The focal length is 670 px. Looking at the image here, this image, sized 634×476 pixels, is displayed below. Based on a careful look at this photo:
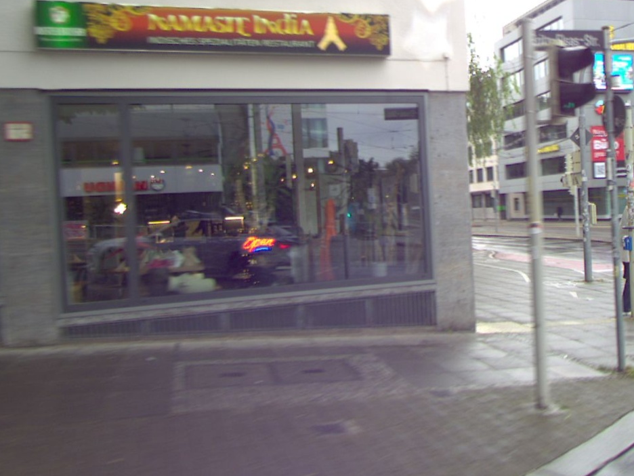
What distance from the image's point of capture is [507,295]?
1305 centimetres

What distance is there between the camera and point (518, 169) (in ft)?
235

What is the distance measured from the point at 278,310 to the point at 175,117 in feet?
9.58

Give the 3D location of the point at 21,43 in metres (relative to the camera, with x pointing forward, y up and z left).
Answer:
(7.82, 2.06, 3.19)

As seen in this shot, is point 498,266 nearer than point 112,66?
No

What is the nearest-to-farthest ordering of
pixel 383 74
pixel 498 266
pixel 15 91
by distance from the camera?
pixel 15 91 → pixel 383 74 → pixel 498 266

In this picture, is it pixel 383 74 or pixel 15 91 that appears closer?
pixel 15 91

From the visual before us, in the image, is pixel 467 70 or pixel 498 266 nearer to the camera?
pixel 467 70

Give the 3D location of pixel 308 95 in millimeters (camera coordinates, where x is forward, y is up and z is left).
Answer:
(8403, 1702, 85)

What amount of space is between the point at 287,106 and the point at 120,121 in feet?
7.53

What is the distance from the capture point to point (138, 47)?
7.85 m

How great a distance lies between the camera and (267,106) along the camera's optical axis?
29.1ft

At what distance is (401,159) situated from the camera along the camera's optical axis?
383 inches

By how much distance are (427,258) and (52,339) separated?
4496 mm

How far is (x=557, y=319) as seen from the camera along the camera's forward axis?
961cm

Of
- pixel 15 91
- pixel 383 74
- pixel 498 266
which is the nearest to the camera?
pixel 15 91

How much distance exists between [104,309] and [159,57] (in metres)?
2.86

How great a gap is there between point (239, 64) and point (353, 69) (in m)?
1.40

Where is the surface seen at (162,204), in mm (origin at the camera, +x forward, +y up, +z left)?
(20823, 969, 4497)

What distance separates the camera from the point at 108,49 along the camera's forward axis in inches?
310

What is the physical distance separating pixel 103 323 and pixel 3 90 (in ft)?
8.79

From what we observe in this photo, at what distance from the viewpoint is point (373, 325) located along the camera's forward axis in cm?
866

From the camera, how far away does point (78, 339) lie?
8027mm
